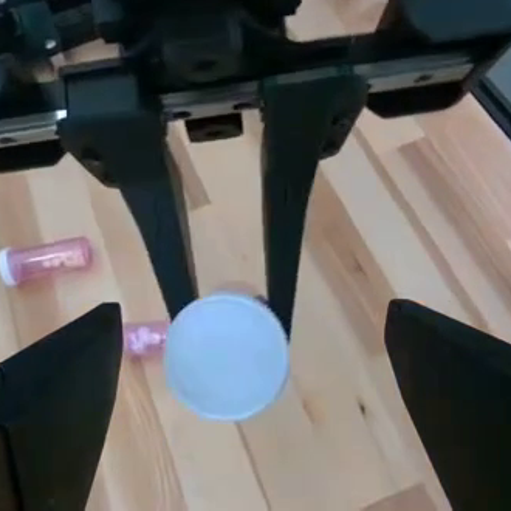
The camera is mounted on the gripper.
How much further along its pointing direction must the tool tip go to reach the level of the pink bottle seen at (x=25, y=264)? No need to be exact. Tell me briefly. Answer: Around 0.24 m to go.
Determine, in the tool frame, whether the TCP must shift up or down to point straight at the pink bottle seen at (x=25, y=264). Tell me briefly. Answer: Move down.
